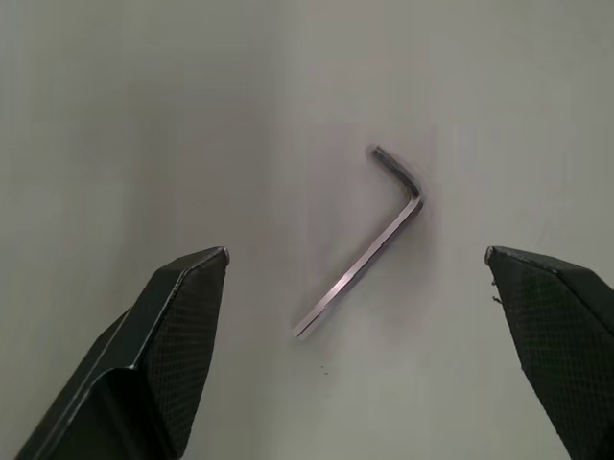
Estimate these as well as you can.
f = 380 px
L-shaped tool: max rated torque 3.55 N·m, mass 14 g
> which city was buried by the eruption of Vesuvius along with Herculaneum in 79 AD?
Pompeii was buried along with Herculaneum.
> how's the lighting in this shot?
It's fairly dim, with soft shadows on the surface.
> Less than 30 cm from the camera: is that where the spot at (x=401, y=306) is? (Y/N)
Y
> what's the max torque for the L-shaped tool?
The L-shaped tool's max rated torque is 3.55 N·m.
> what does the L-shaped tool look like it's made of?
metal, probably steel
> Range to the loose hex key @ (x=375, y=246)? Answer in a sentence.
The distance from the camera to the loose hex key @ (x=375, y=246) is 13.6 cm.
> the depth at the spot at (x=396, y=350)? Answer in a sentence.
The camera depth at the spot at (x=396, y=350) is 13.0 cm.
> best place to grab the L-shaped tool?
across its long straight arm
